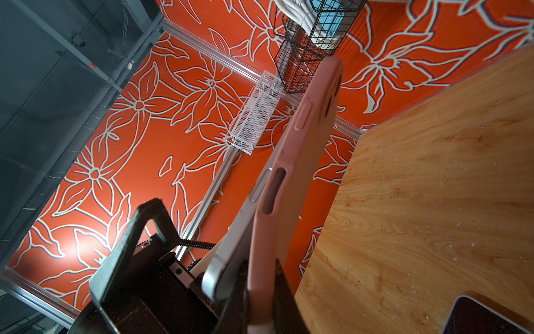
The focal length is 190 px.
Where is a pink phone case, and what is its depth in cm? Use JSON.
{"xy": [310, 127], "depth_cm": 9.9}
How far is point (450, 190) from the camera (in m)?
0.309
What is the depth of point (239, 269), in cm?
8.6
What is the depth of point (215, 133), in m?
0.764
